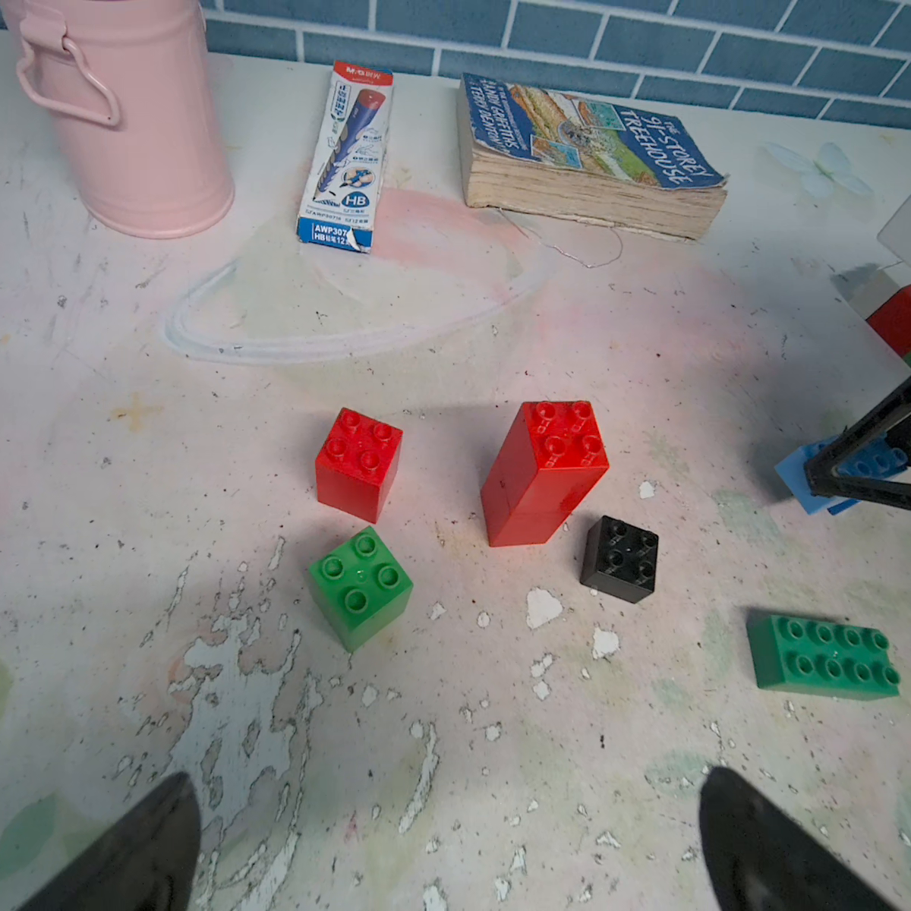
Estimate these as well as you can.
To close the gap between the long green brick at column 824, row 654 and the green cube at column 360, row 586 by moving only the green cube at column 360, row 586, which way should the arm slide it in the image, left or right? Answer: Right
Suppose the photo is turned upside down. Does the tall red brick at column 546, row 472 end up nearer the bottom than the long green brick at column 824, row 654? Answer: Yes
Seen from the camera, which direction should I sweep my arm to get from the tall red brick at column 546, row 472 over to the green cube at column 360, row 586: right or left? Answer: Left
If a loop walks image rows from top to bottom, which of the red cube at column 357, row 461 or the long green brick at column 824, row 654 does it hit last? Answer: The long green brick
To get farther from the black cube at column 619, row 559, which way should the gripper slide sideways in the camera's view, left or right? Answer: Left
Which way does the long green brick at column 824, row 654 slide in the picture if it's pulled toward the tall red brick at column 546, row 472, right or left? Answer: Left
